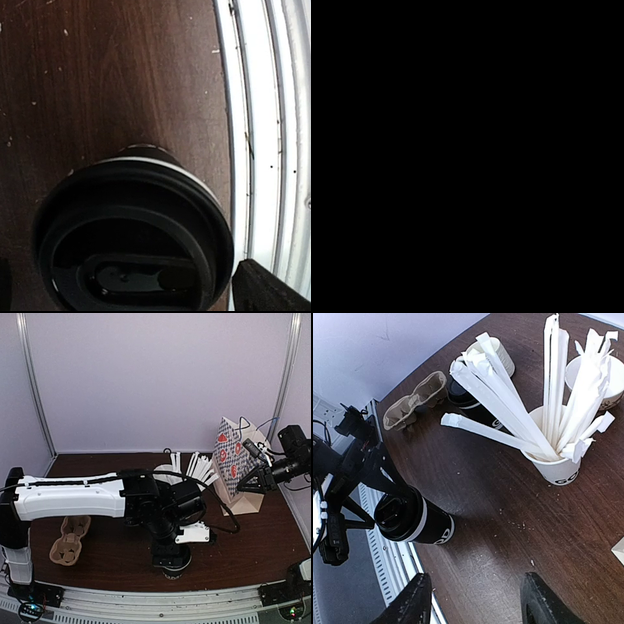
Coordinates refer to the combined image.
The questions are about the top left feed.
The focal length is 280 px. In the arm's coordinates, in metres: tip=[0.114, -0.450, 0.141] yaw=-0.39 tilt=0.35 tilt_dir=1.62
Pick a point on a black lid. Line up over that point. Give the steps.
Black lid: at (133, 245)
Where the gripper would land: (124, 272)
Gap right in the picture ~ 0.003 m
Gap up in the picture ~ 0.014 m
Picture right, in the arm's axes = (cos(yaw), sin(yaw)) = (cos(-0.39), sin(-0.39)) = (0.925, -0.380)
Picture up, in the arm's axes = (-sin(yaw), cos(yaw)) = (0.380, 0.925)
Move = gap right * picture right + gap up * picture up = 0.003 * (0.925, -0.380) + 0.014 * (0.380, 0.925) = (0.008, 0.012) m
New position = tip + move = (0.114, -0.450) + (0.008, 0.012) = (0.122, -0.438) m
Length of the move = sqrt(0.008**2 + 0.012**2) = 0.014 m
Lined up to begin with (within 0.02 m)? 0.014 < 0.02, so yes
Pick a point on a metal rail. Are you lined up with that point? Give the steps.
Metal rail: at (277, 93)
Where the gripper would land: (124, 272)
Gap right in the picture ~ 0.104 m
Gap up in the picture ~ 0.075 m
Picture right, in the arm's axes = (cos(yaw), sin(yaw)) = (cos(-0.39), sin(-0.39)) = (0.925, -0.380)
Picture up, in the arm's axes = (-sin(yaw), cos(yaw)) = (0.380, 0.925)
Move = gap right * picture right + gap up * picture up = 0.104 * (0.925, -0.380) + 0.075 * (0.380, 0.925) = (0.125, 0.030) m
New position = tip + move = (0.114, -0.450) + (0.125, 0.030) = (0.239, -0.420) m
Length of the move = sqrt(0.125**2 + 0.030**2) = 0.129 m
Lined up (within 0.02 m)? 0.129 >= 0.02, so no
